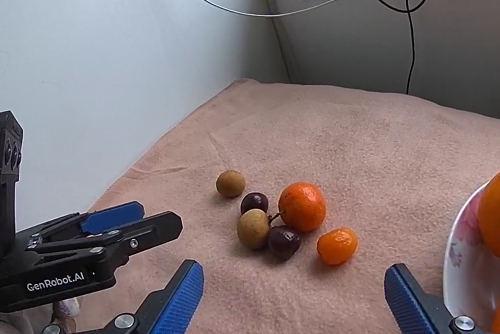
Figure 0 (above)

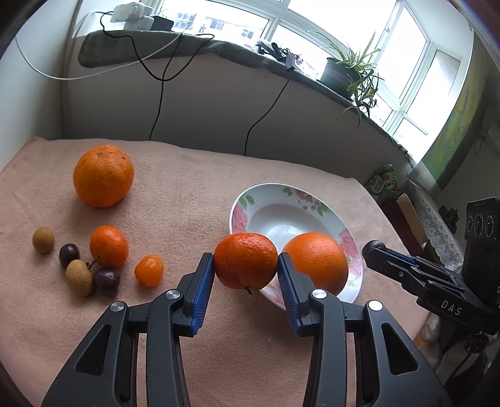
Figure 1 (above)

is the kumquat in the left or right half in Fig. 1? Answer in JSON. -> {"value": "left"}
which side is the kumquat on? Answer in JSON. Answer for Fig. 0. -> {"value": "right"}
